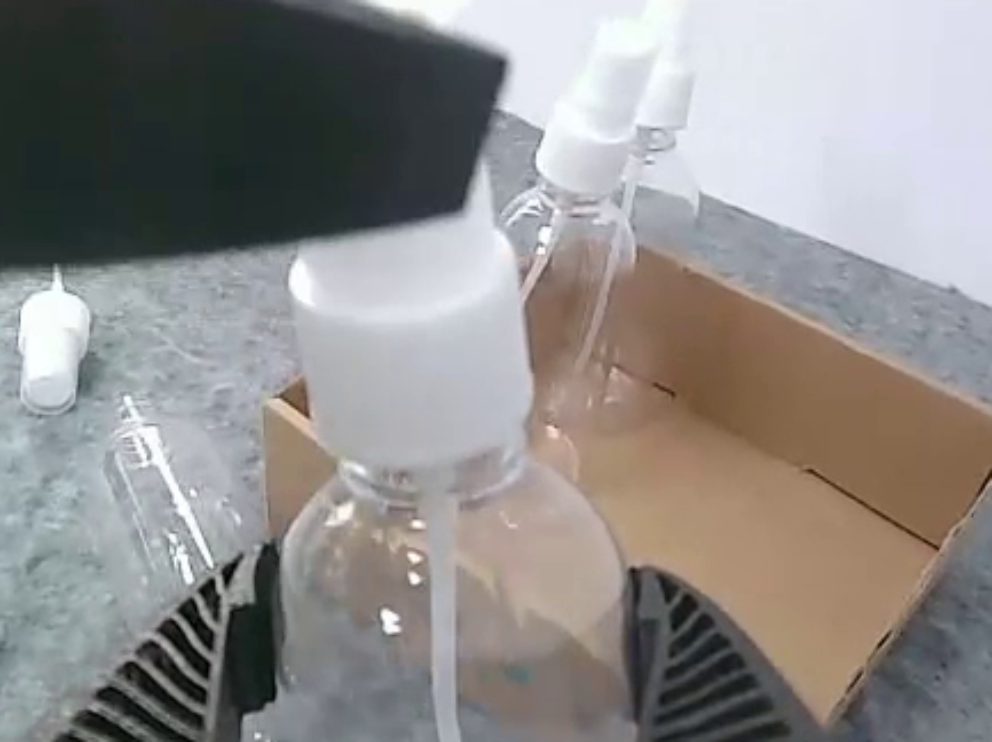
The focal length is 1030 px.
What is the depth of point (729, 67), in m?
0.47
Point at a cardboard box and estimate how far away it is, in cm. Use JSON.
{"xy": [780, 466], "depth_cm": 34.9}
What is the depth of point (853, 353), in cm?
31.6
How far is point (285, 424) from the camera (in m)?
0.27
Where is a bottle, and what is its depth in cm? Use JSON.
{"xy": [454, 683], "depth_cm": 11.7}
